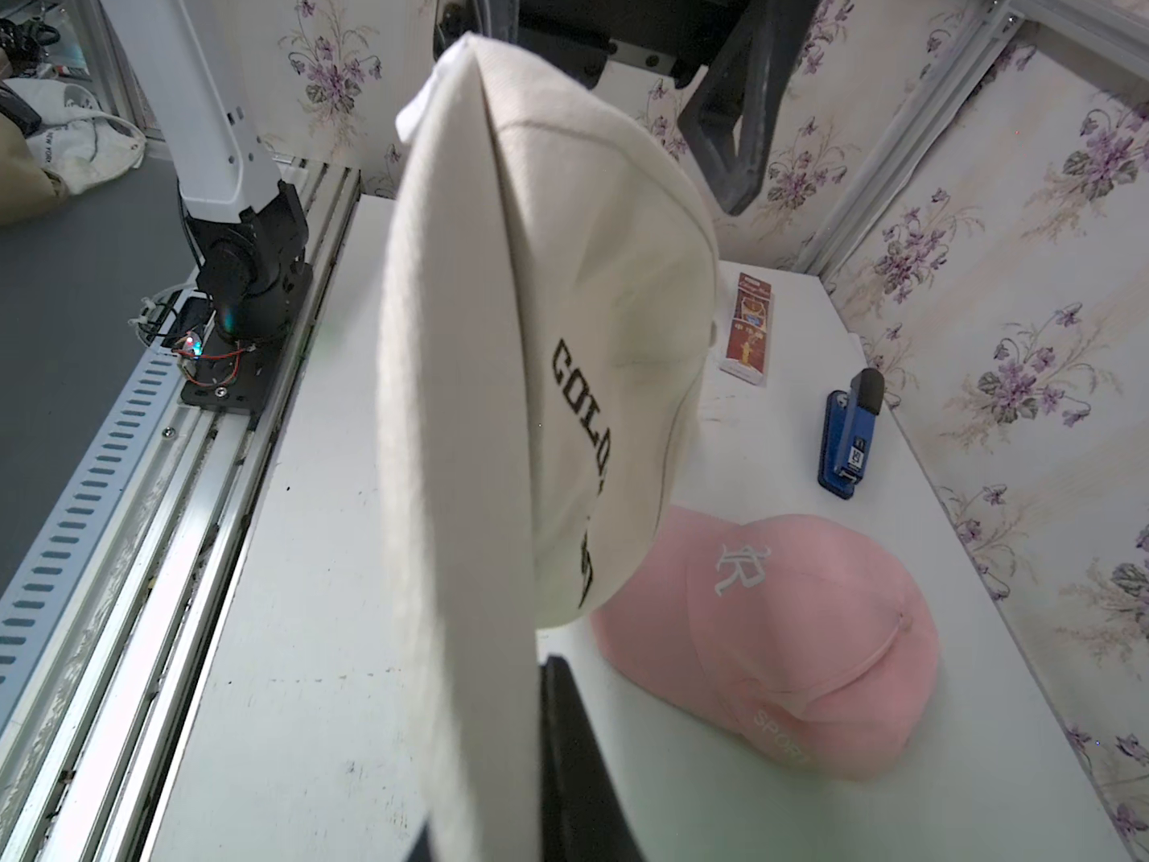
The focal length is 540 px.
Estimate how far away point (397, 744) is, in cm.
36.8
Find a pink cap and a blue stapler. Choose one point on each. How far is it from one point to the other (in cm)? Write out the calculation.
Pink cap: pixel (781, 633), depth: about 38.2 cm
Blue stapler: pixel (849, 433), depth: about 58.7 cm
Gap in the image plane: about 20.6 cm
Depth gap = 58.7 - 38.2 = 20.5 cm
Distance = sqrt(gap in the image plane^2 + depth gap^2) = sqrt(20.6^2 + 20.5^2) = 29.1 cm
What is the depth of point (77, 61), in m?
0.761
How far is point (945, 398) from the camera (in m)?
0.658
